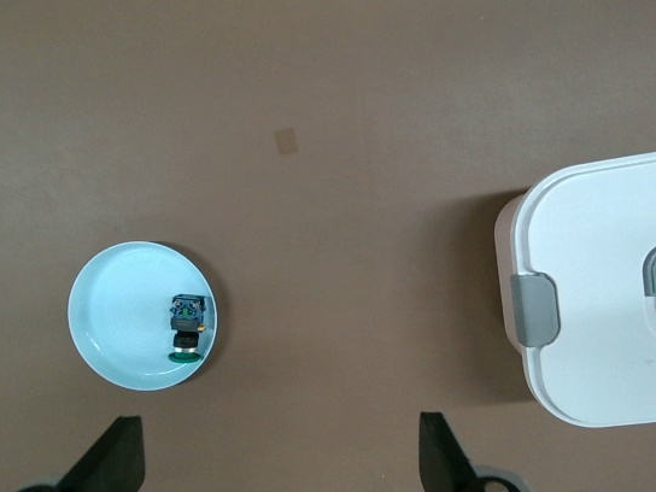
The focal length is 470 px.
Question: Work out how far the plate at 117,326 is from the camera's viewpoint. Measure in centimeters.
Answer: Around 57.8 centimeters.

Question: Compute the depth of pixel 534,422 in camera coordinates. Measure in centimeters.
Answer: Around 57.5 centimeters.

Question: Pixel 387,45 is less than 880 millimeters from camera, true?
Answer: Yes.

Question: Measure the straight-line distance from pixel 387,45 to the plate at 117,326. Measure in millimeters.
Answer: Around 473 millimeters.

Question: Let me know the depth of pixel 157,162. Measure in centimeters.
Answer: Around 56.0 centimeters.

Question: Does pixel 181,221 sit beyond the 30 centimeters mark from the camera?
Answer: Yes.

